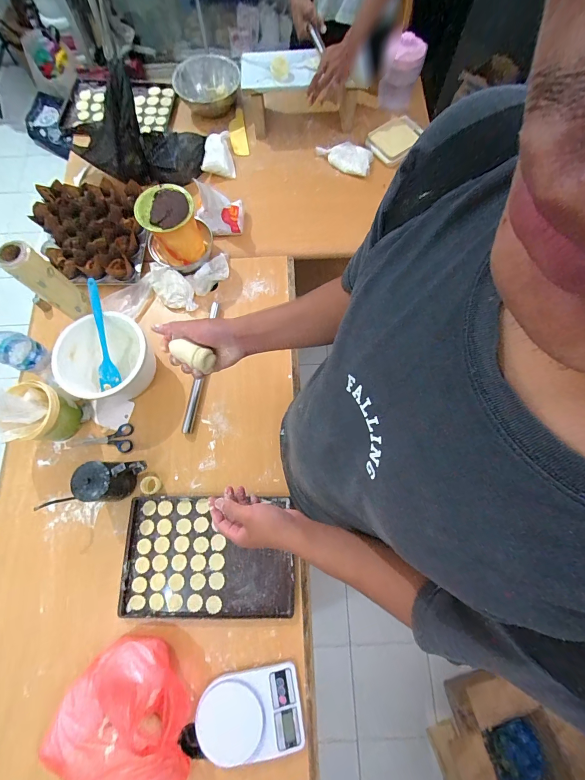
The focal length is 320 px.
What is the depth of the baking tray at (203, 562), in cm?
71.4
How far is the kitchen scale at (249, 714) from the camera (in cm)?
61.5
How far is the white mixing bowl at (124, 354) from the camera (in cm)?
77.5
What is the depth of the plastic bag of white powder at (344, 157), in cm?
105.0
